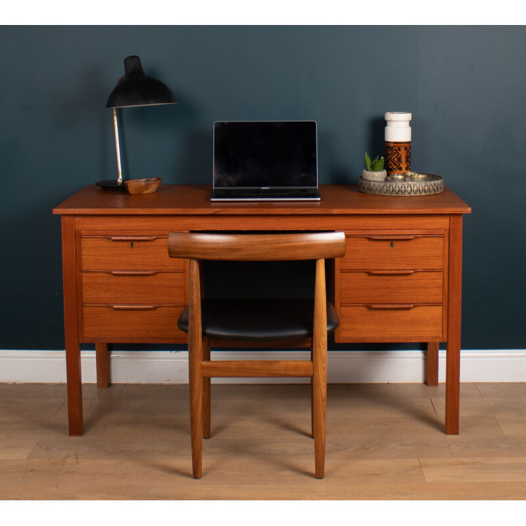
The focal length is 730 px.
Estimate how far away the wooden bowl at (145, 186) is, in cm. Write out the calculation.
Edges: (124, 187), (161, 183)
True span ≈ 13.8 cm
Span in the image = √((161 − 124)² + (187 − 183)²) = 37 px
Distance from the camera = focal length × true span / span in the image = 730 × 13.8 / 37 = 272.3 cm
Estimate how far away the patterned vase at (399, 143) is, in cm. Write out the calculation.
Edges: (398, 111), (397, 174)
True span ≈ 24.0 cm
Span in the image = √((398 − 397)² + (174 − 111)²) = 63 px
Distance from the camera = focal length × true span / span in the image = 730 × 24.0 / 63 = 278.1 cm
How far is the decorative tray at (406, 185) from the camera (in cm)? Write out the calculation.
Edges: (358, 184), (444, 184)
True span ≈ 31.7 cm
Span in the image = 444 − 358 = 86 px
Distance from the camera = focal length × true span / span in the image = 730 × 31.7 / 86 = 269.1 cm
